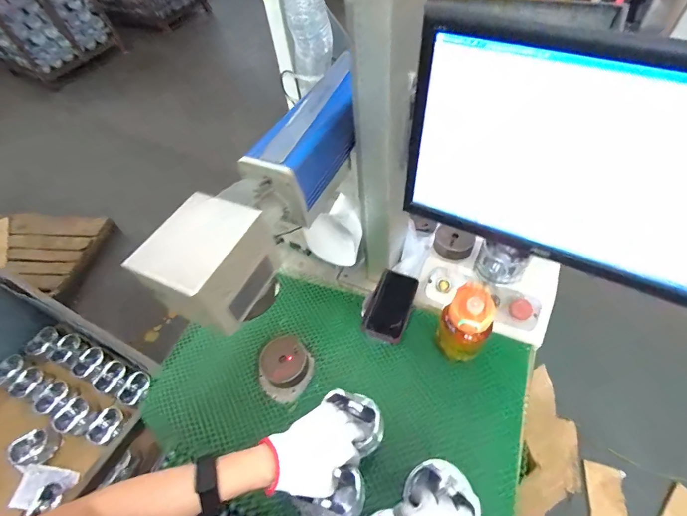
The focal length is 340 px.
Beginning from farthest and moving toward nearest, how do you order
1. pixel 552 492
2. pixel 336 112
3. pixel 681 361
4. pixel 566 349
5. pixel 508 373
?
pixel 566 349 → pixel 681 361 → pixel 552 492 → pixel 508 373 → pixel 336 112

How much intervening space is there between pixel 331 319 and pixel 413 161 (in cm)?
38.2

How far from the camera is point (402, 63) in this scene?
1.619 ft

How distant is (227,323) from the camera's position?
14.59 inches

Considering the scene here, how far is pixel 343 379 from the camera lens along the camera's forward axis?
0.662 meters

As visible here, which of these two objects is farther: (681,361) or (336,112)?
(681,361)

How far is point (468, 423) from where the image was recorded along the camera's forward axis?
0.603 metres

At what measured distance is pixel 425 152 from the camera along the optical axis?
77.0cm

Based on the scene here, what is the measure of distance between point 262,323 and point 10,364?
0.995 m

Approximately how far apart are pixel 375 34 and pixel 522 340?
590 mm

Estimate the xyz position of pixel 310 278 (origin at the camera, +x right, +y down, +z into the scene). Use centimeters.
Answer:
(-7.9, 4.9, 81.9)

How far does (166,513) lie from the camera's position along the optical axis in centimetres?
36.5

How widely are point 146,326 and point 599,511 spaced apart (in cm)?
197.9

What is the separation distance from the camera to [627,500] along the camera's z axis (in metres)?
1.172

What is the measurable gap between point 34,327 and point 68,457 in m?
0.454

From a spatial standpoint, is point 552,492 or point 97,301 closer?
point 552,492

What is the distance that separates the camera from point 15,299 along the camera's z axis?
3.523ft

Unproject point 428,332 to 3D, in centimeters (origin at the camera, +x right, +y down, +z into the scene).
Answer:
(17.6, 15.3, 70.1)

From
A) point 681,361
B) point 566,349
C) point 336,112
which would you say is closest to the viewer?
point 336,112

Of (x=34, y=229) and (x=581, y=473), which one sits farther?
(x=34, y=229)

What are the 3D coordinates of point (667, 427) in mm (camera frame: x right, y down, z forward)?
(1634, 853, 1716)

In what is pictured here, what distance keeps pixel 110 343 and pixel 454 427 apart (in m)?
1.091

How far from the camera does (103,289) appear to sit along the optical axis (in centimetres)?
182.8
